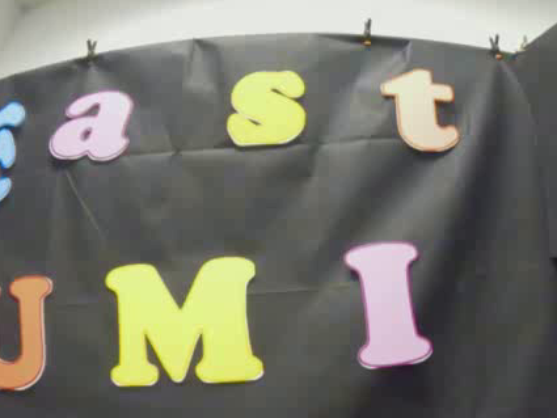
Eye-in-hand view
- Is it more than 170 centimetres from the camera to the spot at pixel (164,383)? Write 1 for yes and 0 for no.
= 0
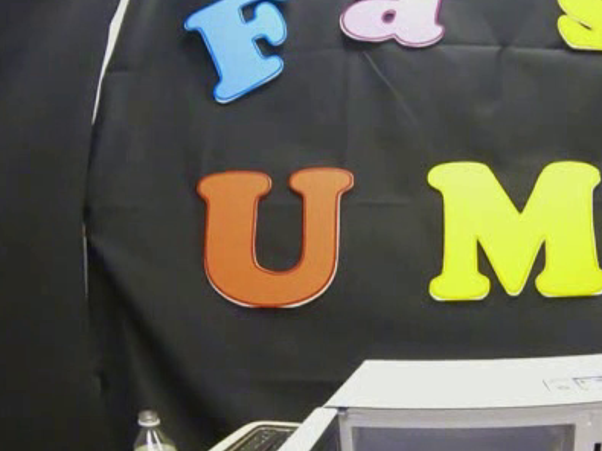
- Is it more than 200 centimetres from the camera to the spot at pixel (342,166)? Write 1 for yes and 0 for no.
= 0
